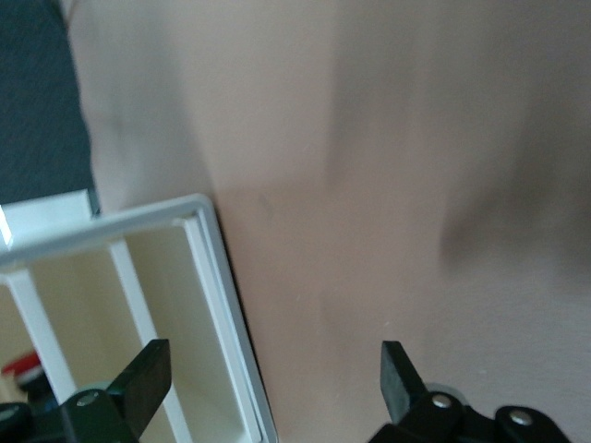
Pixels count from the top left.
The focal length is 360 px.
The point at (178, 230) to the point at (237, 217), how far?
(1) 2.3 inches
(2) 3.4 inches
(3) 5.1 inches

(1) 2.3 inches

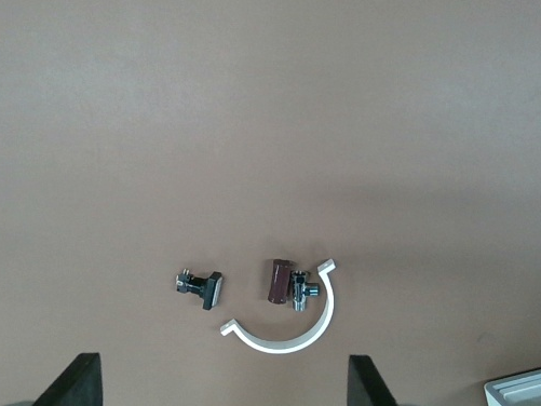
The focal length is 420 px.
The point at (357, 16) to the point at (533, 66), how far?
(1) 5.1 inches
(2) 9.8 inches

(2) 9.8 inches

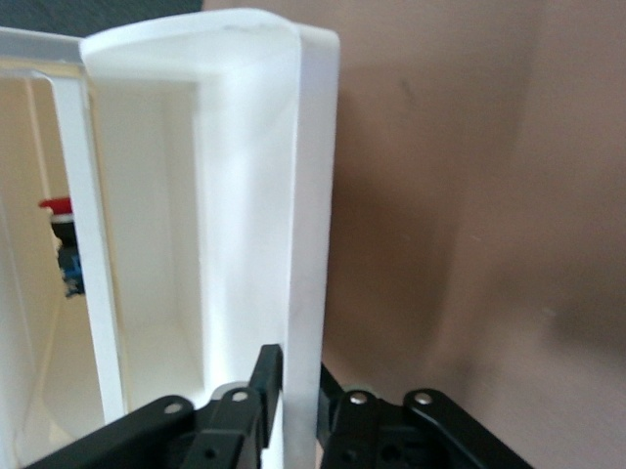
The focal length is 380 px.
The point at (254, 217) to the point at (164, 36), how far?
(1) 7.9 inches
(2) 1.8 inches
(3) 3.7 inches

(3) 3.7 inches

